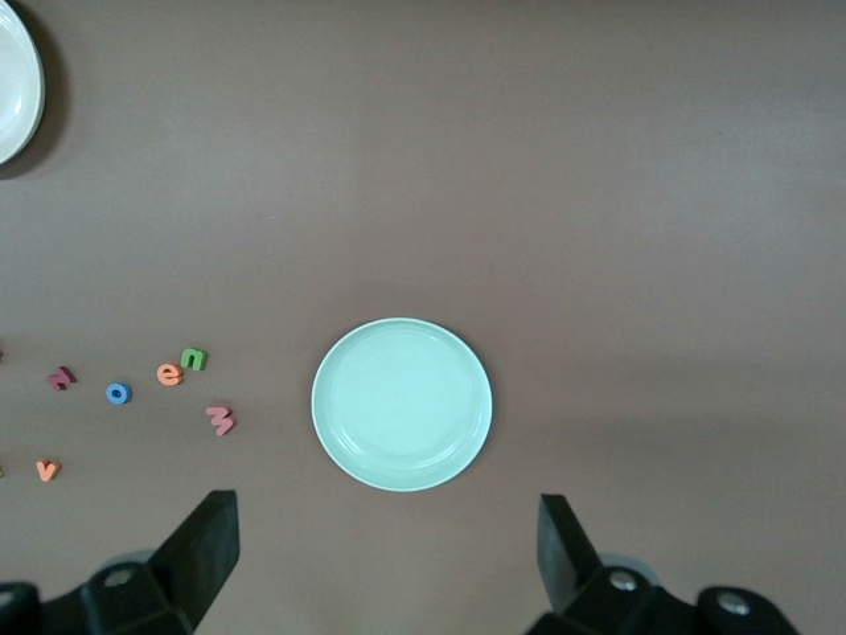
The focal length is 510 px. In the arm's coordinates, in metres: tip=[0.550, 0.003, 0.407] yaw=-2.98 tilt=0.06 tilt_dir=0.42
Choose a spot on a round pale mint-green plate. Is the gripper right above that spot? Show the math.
Round pale mint-green plate: at (401, 393)
Spot straight below the gripper: (433, 328)
Error right in the picture ~ -0.037 m
Error up in the picture ~ -0.077 m
Picture right, in the arm's axes = (cos(yaw), sin(yaw)) = (cos(-2.98), sin(-2.98)) = (-0.987, -0.161)
Picture up, in the arm's axes = (-sin(yaw), cos(yaw)) = (0.161, -0.987)
Move = error right * picture right + error up * picture up = -0.037 * (-0.987, -0.161) + (-0.077) * (0.161, -0.987) = (0.024, 0.082) m
Goal = tip + move = (0.550, 0.003) + (0.024, 0.082) = (0.574, 0.085) m
Distance to move = sqrt(0.024**2 + 0.082**2) = 0.085 m
Lined up (within 0.02 m)? 0.085 >= 0.02, so no
